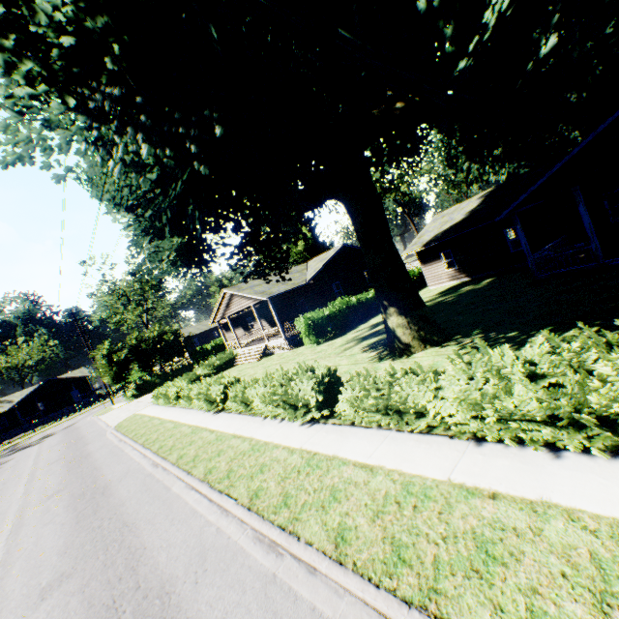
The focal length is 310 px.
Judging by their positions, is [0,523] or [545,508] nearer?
[545,508]

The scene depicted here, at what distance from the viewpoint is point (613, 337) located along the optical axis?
4.52 metres

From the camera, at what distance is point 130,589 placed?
560 centimetres

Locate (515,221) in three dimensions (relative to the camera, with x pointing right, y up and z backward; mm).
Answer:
(10180, 4363, -15258)

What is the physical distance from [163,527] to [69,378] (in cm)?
6003

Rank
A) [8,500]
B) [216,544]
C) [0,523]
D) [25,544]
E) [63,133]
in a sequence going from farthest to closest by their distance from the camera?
[8,500], [0,523], [25,544], [63,133], [216,544]

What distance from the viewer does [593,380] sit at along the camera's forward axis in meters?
4.35

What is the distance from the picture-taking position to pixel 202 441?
1148cm

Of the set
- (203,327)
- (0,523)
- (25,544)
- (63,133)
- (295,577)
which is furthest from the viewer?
(203,327)

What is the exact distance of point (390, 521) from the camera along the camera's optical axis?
15.3ft

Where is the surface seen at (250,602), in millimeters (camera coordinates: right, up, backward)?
(-848, -4169, -4410)

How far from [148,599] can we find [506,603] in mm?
5476

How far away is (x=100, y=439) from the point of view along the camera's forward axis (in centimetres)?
2003

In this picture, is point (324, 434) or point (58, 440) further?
point (58, 440)

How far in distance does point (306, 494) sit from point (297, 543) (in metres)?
1.11

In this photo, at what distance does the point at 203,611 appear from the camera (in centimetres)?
455

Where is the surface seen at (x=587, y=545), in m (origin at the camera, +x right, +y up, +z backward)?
(2.99, -2.54, -3.33)

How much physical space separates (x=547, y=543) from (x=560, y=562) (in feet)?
0.78

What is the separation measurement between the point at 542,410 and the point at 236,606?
17.4 ft

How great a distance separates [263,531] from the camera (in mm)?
5621

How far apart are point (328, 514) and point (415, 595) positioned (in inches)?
79.1

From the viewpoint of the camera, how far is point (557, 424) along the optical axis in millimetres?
4523

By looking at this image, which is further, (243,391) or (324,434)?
(243,391)
